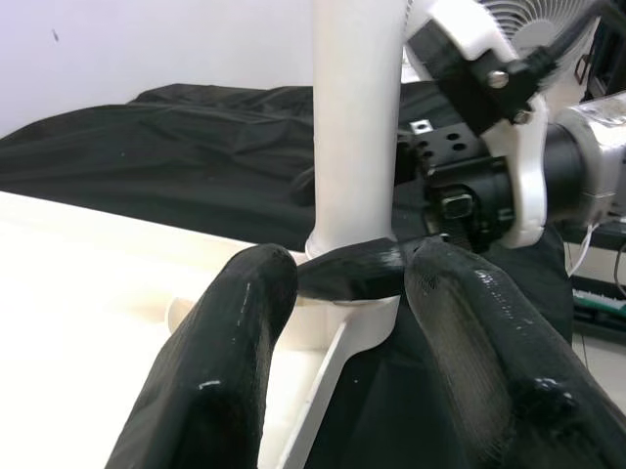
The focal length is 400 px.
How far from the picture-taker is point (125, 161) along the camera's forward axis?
0.415 m

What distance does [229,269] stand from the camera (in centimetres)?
8.3

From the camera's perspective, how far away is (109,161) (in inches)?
16.35

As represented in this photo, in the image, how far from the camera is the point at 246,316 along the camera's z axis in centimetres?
6.6

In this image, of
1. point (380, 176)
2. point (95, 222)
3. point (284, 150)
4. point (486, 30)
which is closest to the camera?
point (486, 30)

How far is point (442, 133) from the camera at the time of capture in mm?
190

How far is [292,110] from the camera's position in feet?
1.731

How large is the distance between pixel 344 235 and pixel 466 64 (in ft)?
0.286

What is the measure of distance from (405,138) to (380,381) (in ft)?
0.405

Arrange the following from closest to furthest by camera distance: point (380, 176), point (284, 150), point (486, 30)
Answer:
point (486, 30)
point (380, 176)
point (284, 150)

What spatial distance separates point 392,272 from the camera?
0.524 feet

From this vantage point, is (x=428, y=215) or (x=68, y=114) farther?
(x=68, y=114)

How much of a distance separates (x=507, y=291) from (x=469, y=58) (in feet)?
0.326

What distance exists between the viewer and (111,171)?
0.398 m

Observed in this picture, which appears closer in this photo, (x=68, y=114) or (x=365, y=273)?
(x=365, y=273)

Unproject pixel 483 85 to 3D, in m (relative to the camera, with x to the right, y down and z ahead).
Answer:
(0.058, -0.053, 0.139)

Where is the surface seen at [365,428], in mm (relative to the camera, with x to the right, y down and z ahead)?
(21, 89, 180)

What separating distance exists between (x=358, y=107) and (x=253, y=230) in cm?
17.8

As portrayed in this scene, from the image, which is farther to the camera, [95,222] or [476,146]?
[95,222]

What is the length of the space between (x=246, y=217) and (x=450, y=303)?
0.887ft

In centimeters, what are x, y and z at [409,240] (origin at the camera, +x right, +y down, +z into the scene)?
(3.8, 0.3, 16.6)

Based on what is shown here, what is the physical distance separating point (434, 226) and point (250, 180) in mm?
233

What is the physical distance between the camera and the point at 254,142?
0.442m
